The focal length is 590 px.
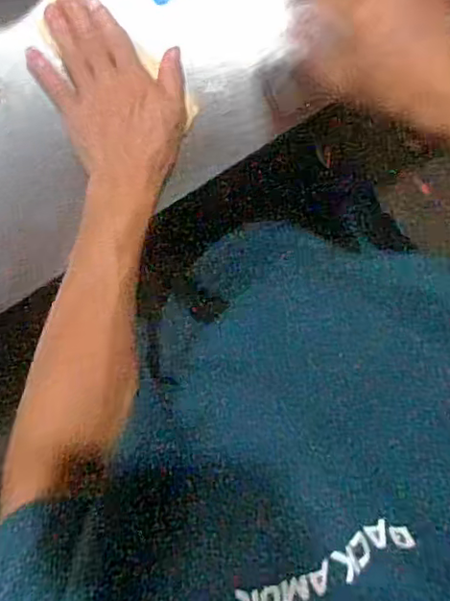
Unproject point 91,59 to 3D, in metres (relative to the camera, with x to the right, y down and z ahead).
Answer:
(-0.108, -0.196, 0.444)

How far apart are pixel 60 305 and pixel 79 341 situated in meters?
0.032

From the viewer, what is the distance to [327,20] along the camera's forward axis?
346 mm

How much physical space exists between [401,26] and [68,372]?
303 mm

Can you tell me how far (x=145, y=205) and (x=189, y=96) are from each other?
10.8cm

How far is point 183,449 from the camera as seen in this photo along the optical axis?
1.326 feet

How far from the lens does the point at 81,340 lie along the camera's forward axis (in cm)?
40.9

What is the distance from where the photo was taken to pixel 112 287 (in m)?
0.422

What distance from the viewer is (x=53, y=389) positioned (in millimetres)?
400

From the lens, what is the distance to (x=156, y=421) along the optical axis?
1.341ft

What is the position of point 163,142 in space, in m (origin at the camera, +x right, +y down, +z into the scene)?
(-0.049, -0.126, 0.450)

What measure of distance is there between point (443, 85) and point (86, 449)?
311 millimetres

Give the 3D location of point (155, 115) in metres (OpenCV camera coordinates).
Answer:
(-0.055, -0.146, 0.444)

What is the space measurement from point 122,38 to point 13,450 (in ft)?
1.027

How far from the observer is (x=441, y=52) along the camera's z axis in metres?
0.337

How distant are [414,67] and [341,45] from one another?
45 mm

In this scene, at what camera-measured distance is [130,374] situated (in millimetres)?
419

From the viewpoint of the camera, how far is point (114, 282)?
0.424m
